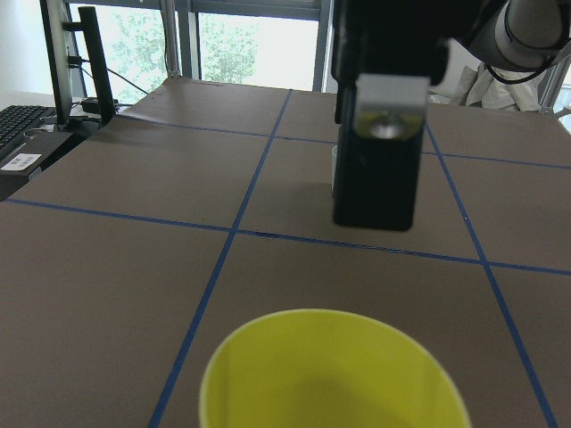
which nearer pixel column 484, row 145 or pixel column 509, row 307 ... pixel column 509, row 307
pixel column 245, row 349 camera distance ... 152 millimeters
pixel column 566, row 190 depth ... 868 millimeters
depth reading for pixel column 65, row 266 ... 577 millimeters
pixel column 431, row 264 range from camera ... 634 millimeters
